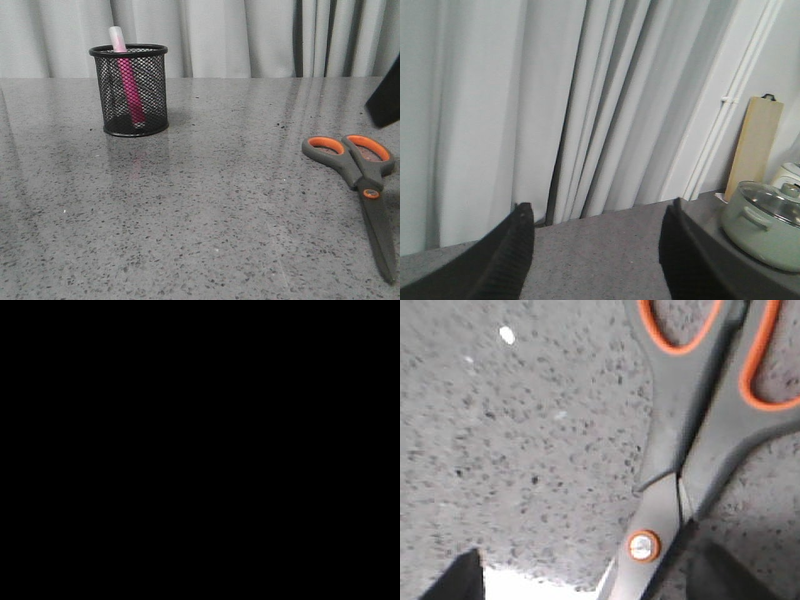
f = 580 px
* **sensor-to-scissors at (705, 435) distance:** 0.18 m
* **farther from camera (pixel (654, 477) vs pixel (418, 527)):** Pixel (418, 527)
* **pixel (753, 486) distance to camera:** 0.18 m
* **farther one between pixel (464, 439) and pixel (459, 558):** Pixel (464, 439)
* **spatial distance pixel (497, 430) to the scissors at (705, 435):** 0.08 m
